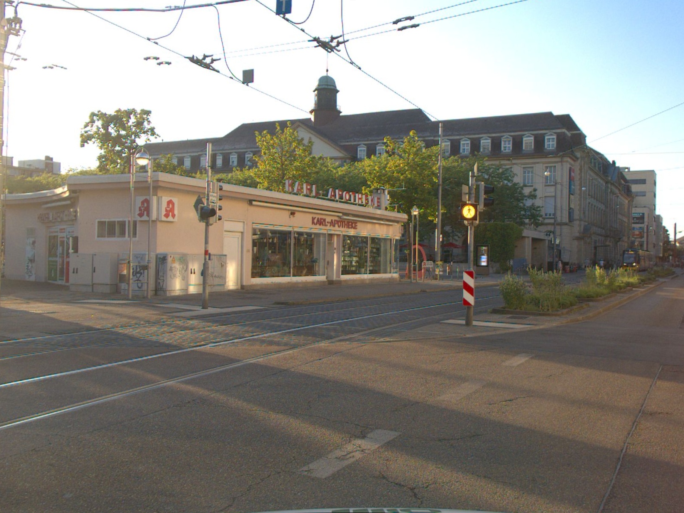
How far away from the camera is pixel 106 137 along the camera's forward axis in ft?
136

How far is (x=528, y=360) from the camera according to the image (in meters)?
10.0

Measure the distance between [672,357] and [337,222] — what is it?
83.8ft

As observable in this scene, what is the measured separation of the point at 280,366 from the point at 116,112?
123ft

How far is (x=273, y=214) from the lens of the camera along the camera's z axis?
30.3 m

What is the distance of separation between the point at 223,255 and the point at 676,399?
2079cm

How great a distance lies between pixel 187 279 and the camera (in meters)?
24.5

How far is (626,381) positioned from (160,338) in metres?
7.16

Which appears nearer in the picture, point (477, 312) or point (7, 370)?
point (7, 370)

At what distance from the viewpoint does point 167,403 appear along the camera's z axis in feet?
21.5

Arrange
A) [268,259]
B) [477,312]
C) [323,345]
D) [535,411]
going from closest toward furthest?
[535,411] < [323,345] < [477,312] < [268,259]

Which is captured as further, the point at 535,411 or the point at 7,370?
the point at 7,370

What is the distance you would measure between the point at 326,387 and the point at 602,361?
4.92 m

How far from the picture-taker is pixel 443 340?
11946 millimetres

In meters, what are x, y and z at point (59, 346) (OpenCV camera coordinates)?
(-4.24, 1.29, 10.44)

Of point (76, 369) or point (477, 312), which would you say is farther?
point (477, 312)

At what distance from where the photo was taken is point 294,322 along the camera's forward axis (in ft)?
47.9

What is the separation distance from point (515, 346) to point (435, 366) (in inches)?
112

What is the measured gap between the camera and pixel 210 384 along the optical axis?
756 cm

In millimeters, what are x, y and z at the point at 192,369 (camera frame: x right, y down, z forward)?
(-1844, 1321, 8530)

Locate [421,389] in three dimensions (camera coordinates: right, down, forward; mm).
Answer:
(874, 1395, 7597)

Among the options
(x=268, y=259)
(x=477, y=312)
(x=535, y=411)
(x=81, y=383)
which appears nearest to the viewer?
(x=535, y=411)

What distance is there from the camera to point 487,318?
625 inches
